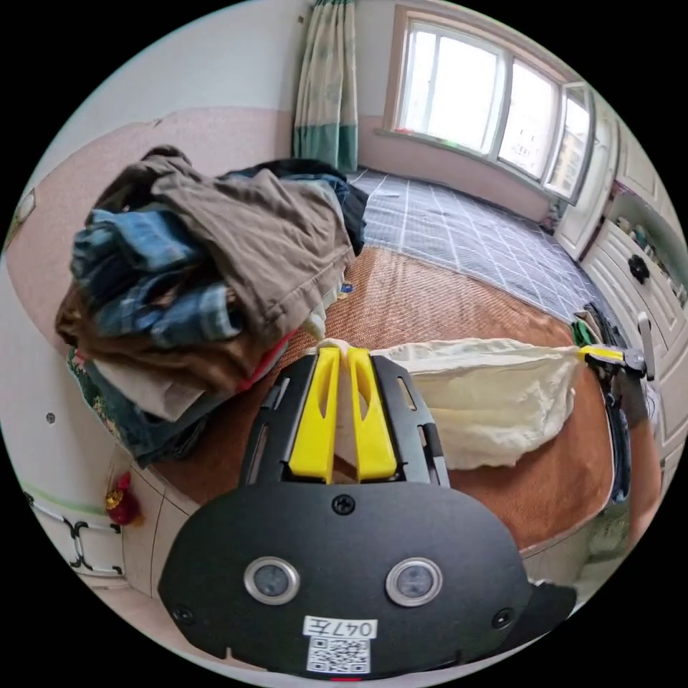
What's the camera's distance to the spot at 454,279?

Its depth is about 1096 mm.

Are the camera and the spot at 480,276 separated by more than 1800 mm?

nope

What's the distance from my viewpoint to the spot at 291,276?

Close to 301 mm.

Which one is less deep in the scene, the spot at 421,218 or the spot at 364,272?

The spot at 364,272 is nearer.

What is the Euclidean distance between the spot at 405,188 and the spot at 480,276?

The distance is about 2274 mm.

